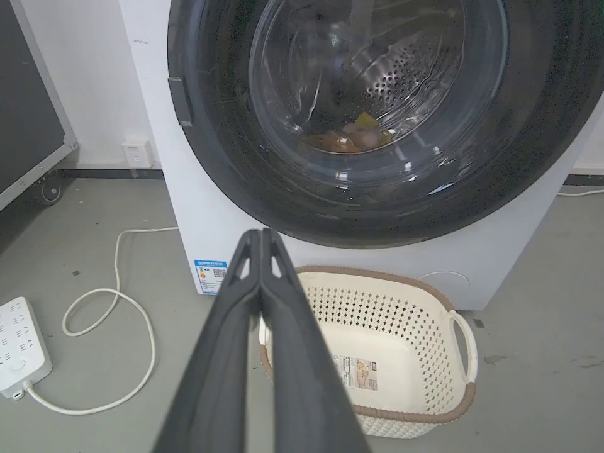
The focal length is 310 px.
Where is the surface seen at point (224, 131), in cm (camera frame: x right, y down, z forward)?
(-10.7, -13.1, 41.1)

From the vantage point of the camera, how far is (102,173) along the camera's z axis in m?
1.124

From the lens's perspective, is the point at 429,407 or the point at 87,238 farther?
the point at 87,238

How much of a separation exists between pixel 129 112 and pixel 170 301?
0.687 meters

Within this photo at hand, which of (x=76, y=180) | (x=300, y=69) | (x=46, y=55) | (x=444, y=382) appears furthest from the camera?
(x=76, y=180)

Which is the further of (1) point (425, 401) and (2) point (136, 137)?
(2) point (136, 137)

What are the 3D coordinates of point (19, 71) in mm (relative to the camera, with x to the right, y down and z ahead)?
(-820, -455, 769)

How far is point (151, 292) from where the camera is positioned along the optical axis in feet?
2.374

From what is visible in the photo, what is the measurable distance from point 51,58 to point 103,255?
2.170ft

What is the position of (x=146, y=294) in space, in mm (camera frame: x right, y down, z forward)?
(-380, 167, 717)

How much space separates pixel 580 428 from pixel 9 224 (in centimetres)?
154.9

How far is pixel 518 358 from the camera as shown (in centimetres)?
63.3

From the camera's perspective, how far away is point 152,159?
107.2 cm

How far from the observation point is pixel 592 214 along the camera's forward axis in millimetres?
976

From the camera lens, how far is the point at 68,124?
3.233ft

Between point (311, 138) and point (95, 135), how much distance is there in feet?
3.166

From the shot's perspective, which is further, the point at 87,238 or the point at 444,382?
the point at 87,238

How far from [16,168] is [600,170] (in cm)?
181.8

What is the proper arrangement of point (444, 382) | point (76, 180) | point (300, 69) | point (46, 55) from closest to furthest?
point (300, 69)
point (444, 382)
point (46, 55)
point (76, 180)

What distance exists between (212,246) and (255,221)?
11.3cm

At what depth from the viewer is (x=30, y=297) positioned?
2.297ft

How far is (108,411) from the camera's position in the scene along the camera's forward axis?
0.517m

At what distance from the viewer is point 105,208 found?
39.00 inches
